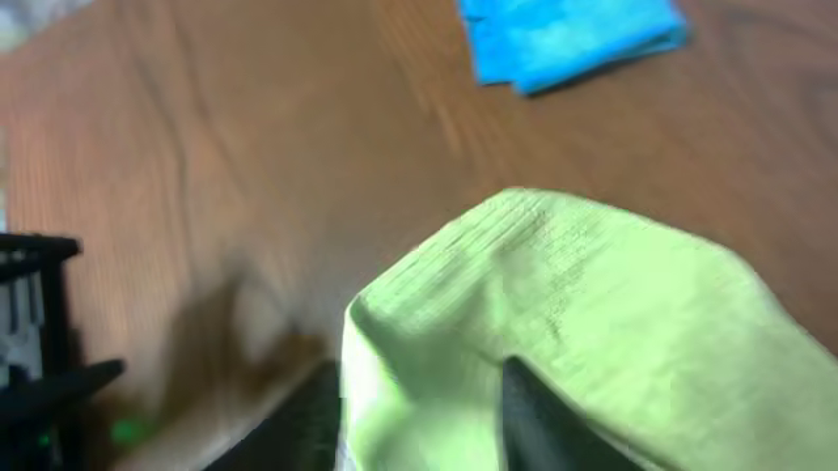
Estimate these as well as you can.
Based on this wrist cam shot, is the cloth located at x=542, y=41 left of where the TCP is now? no
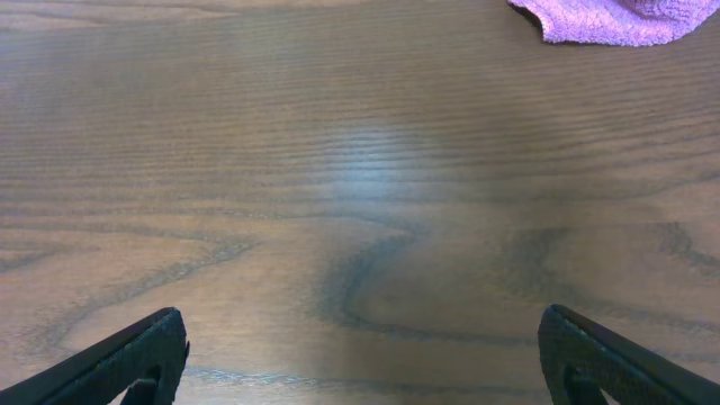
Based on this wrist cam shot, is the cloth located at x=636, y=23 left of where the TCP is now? no
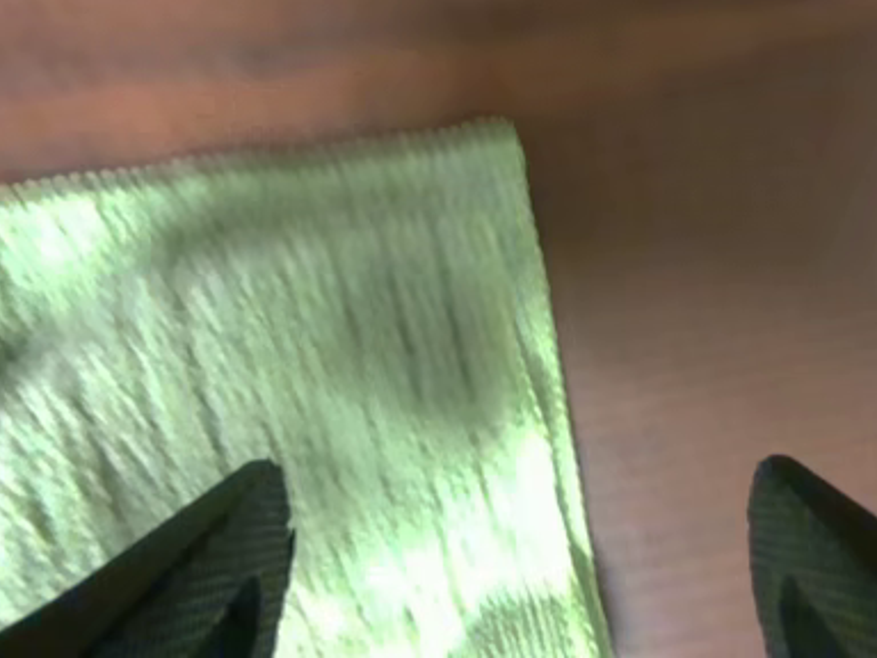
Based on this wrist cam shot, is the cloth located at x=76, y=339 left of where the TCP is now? yes
